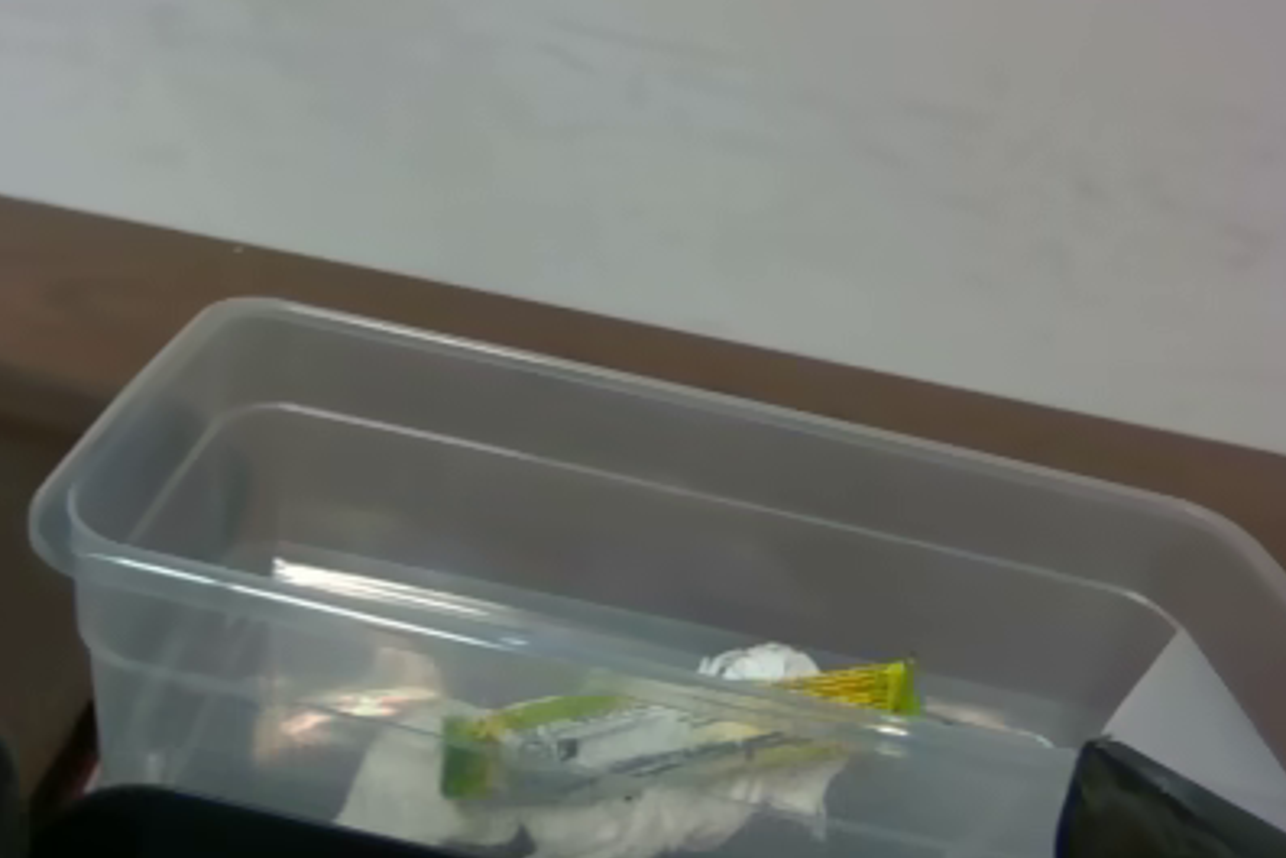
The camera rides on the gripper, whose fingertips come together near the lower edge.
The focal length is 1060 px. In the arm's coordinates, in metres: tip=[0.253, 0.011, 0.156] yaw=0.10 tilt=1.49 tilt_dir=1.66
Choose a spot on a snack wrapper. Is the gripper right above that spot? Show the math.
Snack wrapper: at (620, 730)
Going straight down, the gripper lands: below the picture
Gap right in the picture: about 0.033 m
Gap up in the picture: about 0.108 m
Picture right, in the arm's axes = (cos(yaw), sin(yaw)) = (cos(0.10), sin(0.10)) = (0.995, 0.100)
Picture up, in the arm's axes = (-sin(yaw), cos(yaw)) = (-0.100, 0.995)
Move = gap right * picture right + gap up * picture up = 0.033 * (0.995, 0.100) + 0.108 * (-0.100, 0.995) = (0.022, 0.111) m
Target = tip + move = (0.253, 0.011) + (0.022, 0.111) = (0.275, 0.122) m
Length of the move = sqrt(0.022^2 + 0.111^2) = 0.113 m
Lined up (within 0.02 m)? 0.113 >= 0.02, so no
